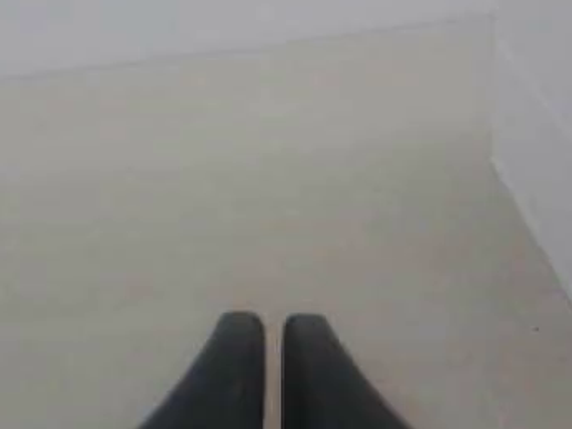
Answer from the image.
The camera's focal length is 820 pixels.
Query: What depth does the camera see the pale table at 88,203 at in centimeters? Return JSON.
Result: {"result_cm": 50.6}
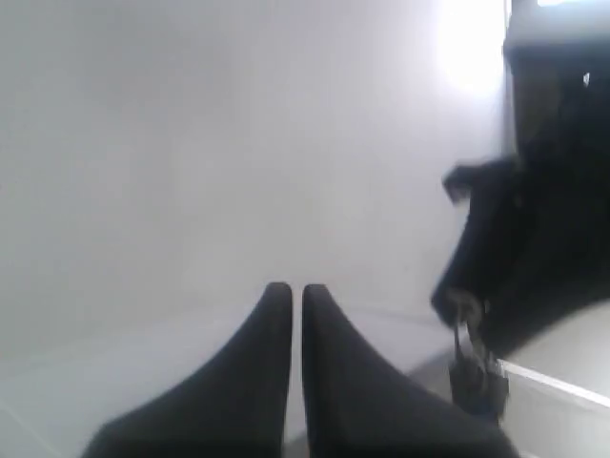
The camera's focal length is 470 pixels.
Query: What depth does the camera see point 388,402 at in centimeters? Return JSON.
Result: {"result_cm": 6.5}
